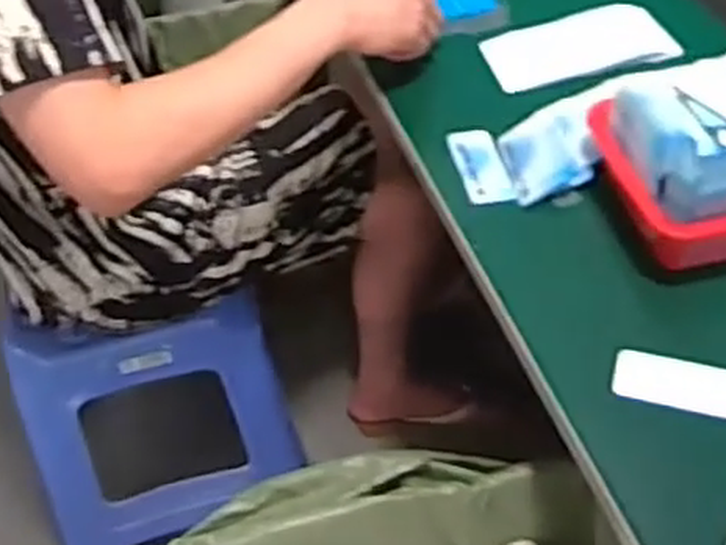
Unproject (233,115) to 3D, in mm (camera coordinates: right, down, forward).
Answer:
(-101, -122, 745)

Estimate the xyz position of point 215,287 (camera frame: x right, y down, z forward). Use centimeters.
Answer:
(-16.1, 1.6, 104.1)

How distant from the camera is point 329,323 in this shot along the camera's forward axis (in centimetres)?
180.4

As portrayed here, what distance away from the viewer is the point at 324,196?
105.8 centimetres

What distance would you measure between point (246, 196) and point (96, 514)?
49.1 centimetres

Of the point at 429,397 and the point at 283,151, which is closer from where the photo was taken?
the point at 283,151

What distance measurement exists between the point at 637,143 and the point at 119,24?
0.450 metres

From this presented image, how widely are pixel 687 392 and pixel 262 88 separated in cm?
38.6

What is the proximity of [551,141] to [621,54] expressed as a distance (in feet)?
0.505

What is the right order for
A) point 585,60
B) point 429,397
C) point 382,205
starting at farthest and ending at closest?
point 429,397, point 382,205, point 585,60

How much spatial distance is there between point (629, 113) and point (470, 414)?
2.886 feet

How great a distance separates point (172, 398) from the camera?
158.6 cm

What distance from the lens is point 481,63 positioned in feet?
3.021

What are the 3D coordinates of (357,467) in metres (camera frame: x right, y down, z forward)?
(-0.005, 0.160, 0.789)

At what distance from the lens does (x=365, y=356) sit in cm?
141.7

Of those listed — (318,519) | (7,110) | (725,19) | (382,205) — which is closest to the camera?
(7,110)

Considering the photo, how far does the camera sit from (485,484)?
29.75 inches

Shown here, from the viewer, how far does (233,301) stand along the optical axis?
1078 mm

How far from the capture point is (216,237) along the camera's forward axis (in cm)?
100.0

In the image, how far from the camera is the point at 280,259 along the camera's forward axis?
1.057m

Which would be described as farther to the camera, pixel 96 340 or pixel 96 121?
pixel 96 340

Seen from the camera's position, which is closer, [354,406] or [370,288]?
[370,288]

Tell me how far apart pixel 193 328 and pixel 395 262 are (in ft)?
1.011
